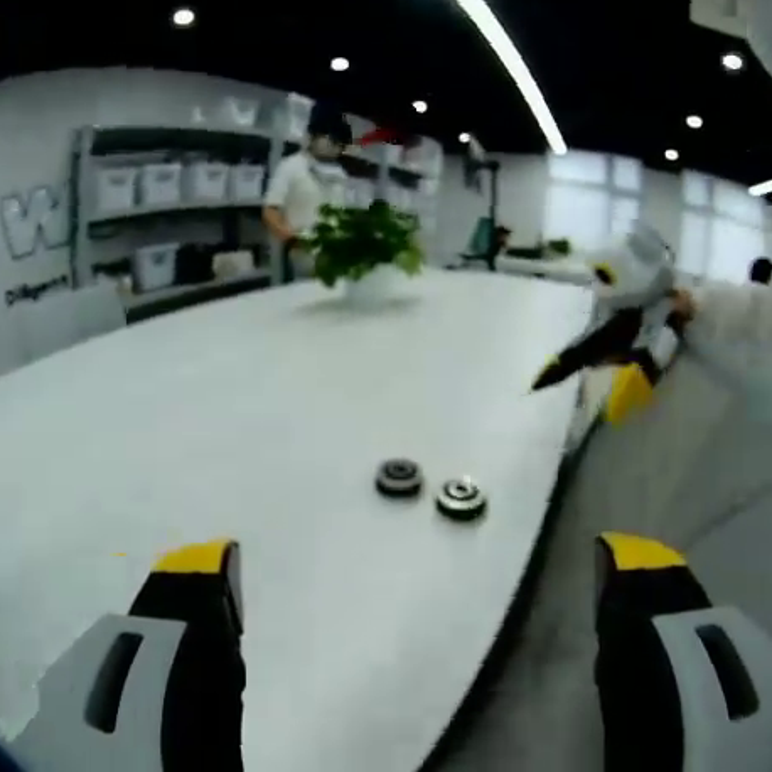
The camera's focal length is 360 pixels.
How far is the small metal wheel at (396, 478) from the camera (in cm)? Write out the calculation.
Physical span: about 4.2 cm
Endpoints: (376, 478), (422, 478)
Span in the image = 422 - 376 = 46 px
Depth = focal length * physical span / span in the image = 360 * 4.2 / 46 = 32.9 cm
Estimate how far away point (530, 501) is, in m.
0.301
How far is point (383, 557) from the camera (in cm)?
25.2
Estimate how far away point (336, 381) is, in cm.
53.9
